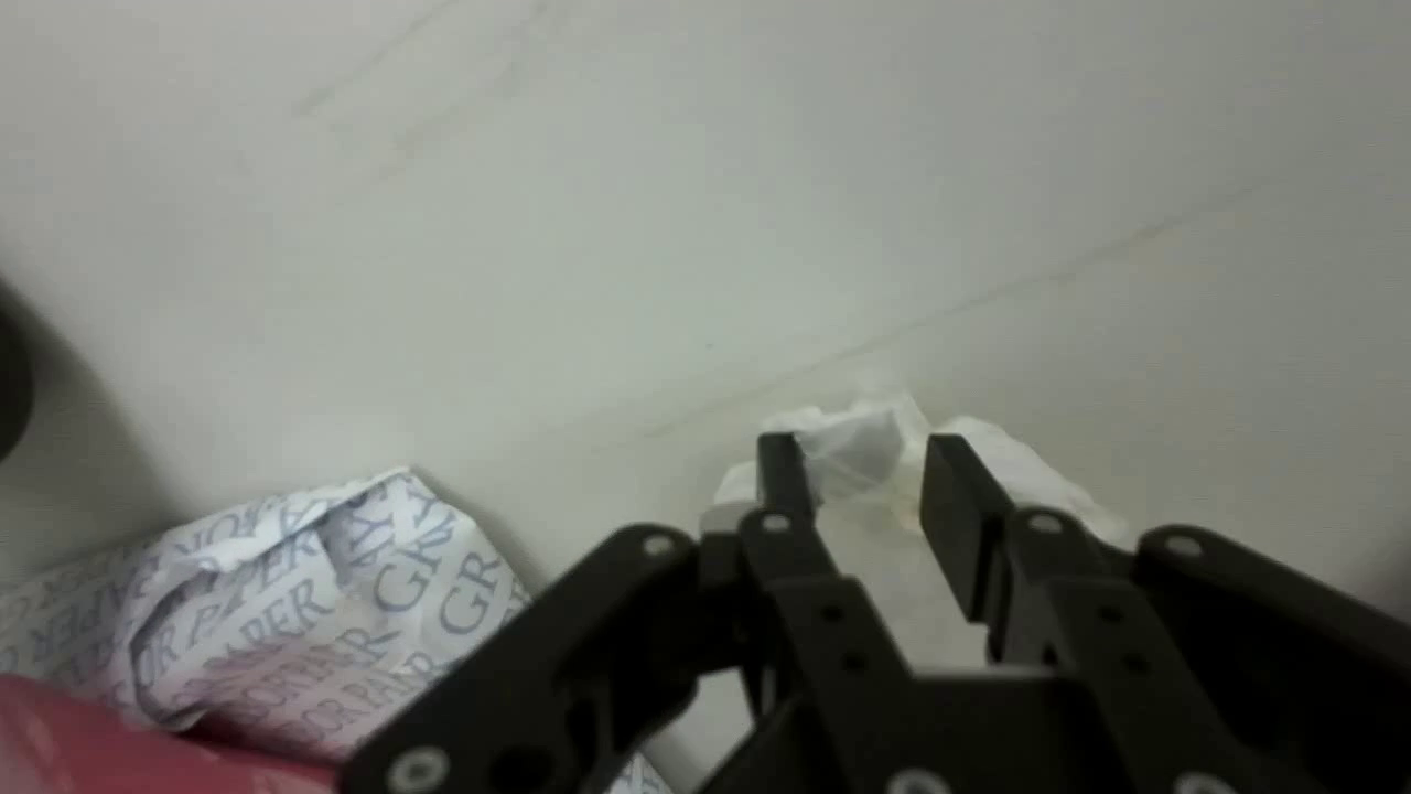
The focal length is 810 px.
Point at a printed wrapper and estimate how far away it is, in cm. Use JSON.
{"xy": [332, 608], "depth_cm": 19.6}
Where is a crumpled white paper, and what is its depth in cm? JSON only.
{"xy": [1025, 469], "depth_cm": 17.5}
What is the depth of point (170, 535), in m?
0.241
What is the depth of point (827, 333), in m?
0.192
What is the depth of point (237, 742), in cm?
25.2
